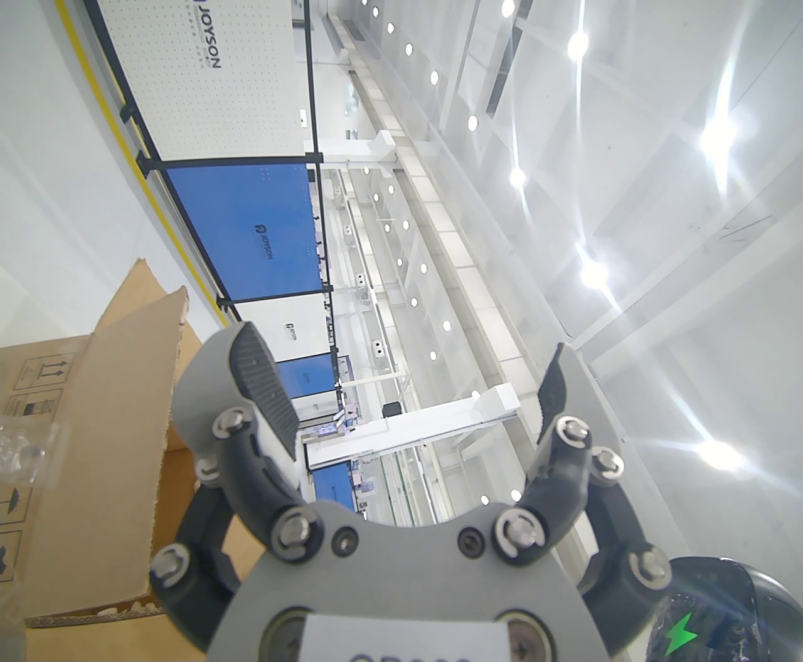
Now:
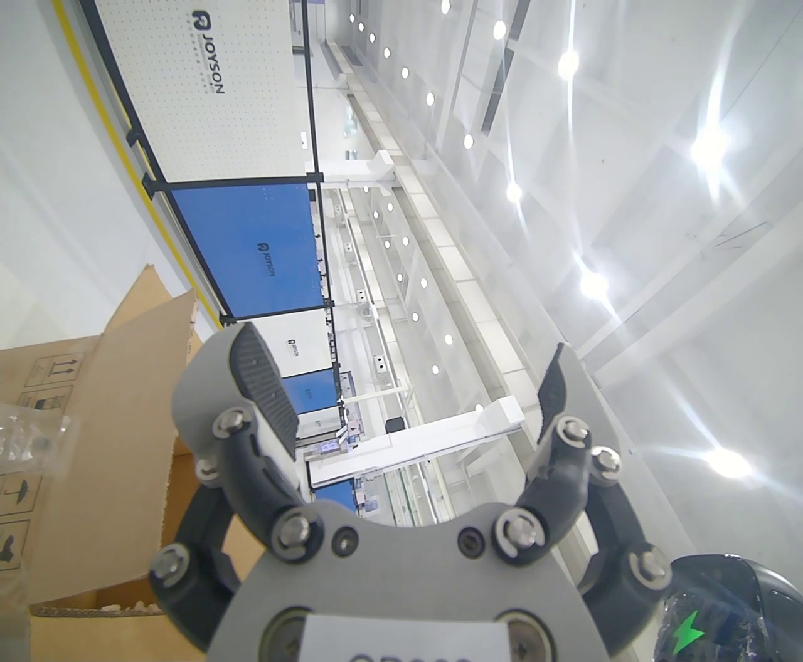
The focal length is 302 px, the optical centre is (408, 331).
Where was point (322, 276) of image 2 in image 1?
[321, 259]
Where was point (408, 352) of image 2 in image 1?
[406, 338]
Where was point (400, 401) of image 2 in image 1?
[397, 386]
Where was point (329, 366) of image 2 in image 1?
[326, 350]
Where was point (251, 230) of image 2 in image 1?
[249, 211]
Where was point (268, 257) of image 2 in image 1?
[265, 240]
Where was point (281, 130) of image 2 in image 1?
[280, 107]
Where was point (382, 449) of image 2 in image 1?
[379, 433]
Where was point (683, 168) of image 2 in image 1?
[690, 158]
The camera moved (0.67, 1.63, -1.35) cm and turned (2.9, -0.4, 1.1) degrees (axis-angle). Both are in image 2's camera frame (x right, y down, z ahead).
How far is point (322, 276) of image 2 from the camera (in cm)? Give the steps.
In image 1: (321, 259)
Lens distortion: small
Without the rotation = (321, 259) rotated by (-2.9, 0.4, -1.1) degrees = (323, 277)
Disparity in x = 323 − 322 = 1 px, too small to triangulate
Depth by eye ≈ 294.9 cm
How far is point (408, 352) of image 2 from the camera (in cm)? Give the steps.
In image 1: (406, 338)
Lens distortion: small
Without the rotation = (406, 338) rotated by (-2.9, 0.4, -1.1) degrees = (408, 353)
Disparity in y = 353 − 352 = 1 px, too small to triangulate
Depth by eye ≈ 776.9 cm
